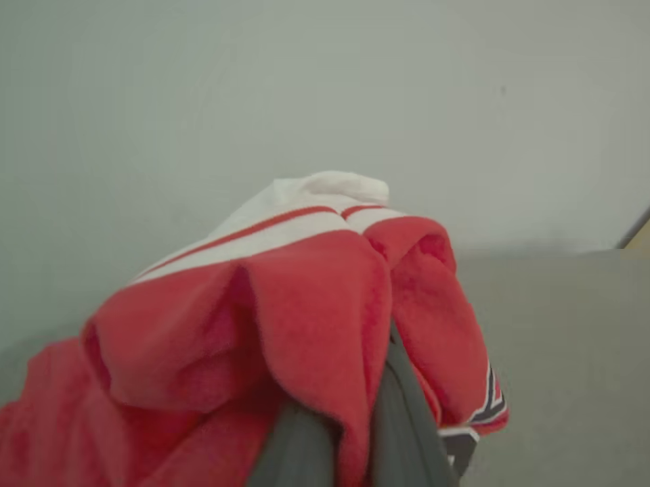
1. Estimate depth: the surface at (349,119).
33.9 cm
2. what depth is the surface at (1,228) at
29.8 cm
3. Is the surface at (428,184) at less than 60 cm from the camera? Write 1 for yes and 0 for no.
1
4. Depth of the surface at (97,21) from the viewer?
24.1 cm
5. How far off is the surface at (468,87) from whoever took this picture?
35.6 cm
